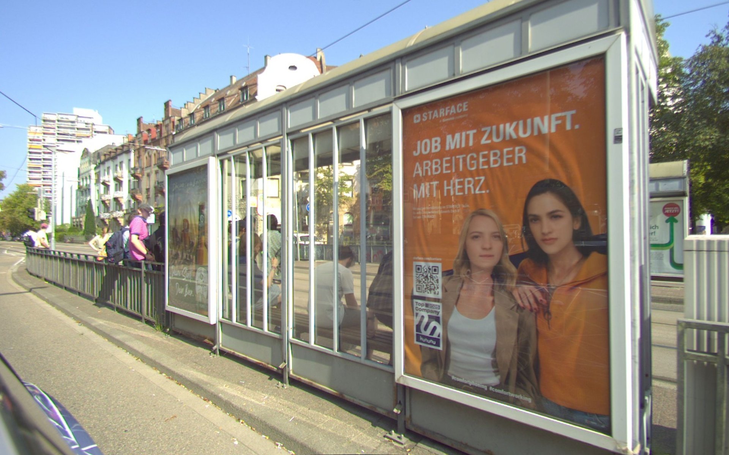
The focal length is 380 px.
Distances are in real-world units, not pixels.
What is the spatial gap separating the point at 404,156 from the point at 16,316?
8702mm

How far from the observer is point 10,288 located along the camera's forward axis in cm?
1138

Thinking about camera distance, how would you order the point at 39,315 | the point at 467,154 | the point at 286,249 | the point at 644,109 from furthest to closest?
the point at 39,315 → the point at 286,249 → the point at 467,154 → the point at 644,109

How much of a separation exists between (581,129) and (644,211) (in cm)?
46

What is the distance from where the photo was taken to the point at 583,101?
1827mm

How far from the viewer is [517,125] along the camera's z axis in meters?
2.02

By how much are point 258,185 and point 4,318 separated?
23.2 feet

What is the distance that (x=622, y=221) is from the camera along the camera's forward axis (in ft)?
5.58

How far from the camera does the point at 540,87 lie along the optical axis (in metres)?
1.96

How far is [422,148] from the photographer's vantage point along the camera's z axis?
242 centimetres

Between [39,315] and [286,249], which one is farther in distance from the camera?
[39,315]

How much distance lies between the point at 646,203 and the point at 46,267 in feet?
46.2

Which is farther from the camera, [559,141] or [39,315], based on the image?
[39,315]

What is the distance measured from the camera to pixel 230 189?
154 inches

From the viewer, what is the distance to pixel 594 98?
180cm

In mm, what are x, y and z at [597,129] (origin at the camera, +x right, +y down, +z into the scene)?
(1120, -441, 1777)

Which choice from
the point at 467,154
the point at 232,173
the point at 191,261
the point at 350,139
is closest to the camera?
the point at 467,154

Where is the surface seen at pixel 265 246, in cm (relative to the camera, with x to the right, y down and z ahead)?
(-89, 19, 361)

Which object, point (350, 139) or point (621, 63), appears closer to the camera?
point (621, 63)

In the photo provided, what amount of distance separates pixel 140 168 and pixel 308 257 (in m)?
70.1

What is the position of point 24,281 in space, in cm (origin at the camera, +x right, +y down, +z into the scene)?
(-1062, 172, 1201)

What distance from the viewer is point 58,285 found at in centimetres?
992

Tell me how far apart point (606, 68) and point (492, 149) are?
616 millimetres
